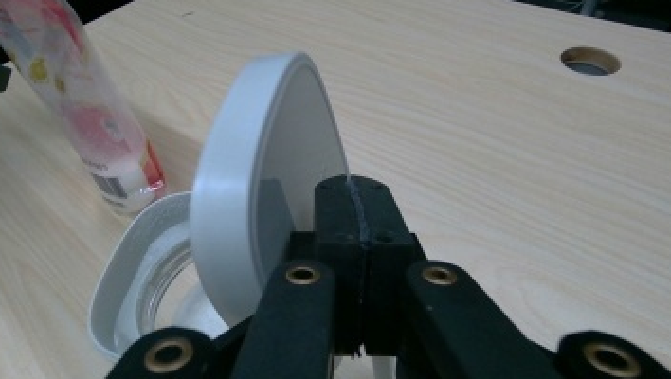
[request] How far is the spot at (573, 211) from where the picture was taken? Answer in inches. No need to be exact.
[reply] 11in
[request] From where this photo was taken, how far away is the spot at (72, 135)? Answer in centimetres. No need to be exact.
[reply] 24cm
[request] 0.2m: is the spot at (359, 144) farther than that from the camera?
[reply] yes
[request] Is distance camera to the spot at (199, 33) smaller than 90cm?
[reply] yes
